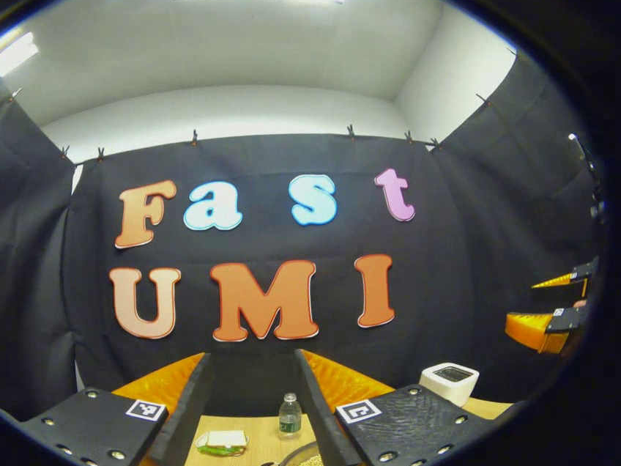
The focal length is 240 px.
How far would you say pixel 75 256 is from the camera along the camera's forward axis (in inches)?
22.84

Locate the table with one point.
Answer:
[259,443]

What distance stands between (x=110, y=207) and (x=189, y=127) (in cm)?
140.5

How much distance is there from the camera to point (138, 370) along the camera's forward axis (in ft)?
1.820

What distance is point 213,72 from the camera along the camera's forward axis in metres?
1.781

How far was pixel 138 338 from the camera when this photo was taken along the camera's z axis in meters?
0.589

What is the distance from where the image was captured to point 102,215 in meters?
0.709

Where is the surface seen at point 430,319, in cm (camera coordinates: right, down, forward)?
(51.1, 38.0, 79.1)

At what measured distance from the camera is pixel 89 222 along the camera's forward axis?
669 millimetres

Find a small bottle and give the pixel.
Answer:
(289, 415)

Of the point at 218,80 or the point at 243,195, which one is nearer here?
the point at 243,195

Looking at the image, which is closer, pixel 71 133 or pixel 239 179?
pixel 239 179

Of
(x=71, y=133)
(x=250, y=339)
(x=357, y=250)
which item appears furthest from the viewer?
(x=71, y=133)

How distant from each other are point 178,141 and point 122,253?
762 millimetres

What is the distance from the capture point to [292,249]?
801mm

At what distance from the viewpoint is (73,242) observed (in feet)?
1.941

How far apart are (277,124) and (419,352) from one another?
2.145 m

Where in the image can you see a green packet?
(222, 442)

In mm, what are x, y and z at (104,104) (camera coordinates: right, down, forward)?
(-2397, -1910, 1585)

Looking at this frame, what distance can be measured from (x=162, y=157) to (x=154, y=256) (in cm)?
59.0
